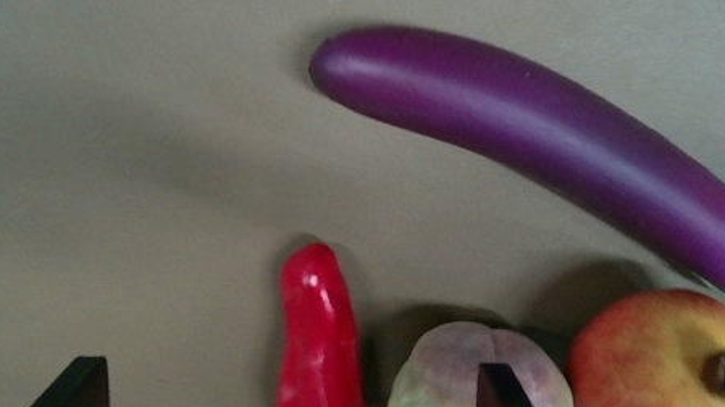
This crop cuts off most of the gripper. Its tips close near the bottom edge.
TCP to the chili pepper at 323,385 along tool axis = 92 millimeters
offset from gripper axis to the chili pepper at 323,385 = right 6 millimeters, down 38 millimeters
